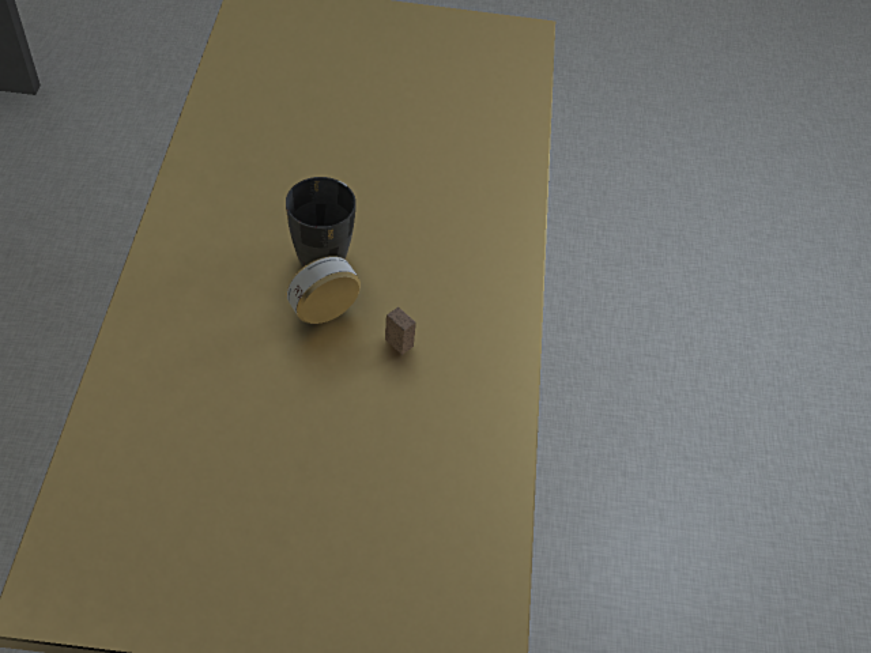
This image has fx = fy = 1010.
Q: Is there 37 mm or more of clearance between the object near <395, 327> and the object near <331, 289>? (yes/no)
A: Yes
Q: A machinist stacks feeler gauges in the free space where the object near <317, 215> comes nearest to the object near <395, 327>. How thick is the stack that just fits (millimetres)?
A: 111
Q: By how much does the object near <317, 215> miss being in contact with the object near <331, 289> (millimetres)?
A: 24
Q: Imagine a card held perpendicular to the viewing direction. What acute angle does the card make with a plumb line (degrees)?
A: 53
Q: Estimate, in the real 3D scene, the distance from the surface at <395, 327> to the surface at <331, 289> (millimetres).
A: 87
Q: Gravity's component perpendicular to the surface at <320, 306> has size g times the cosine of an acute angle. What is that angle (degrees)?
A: 90
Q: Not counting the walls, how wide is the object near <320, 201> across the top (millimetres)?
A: 81
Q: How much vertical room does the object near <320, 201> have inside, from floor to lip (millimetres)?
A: 98
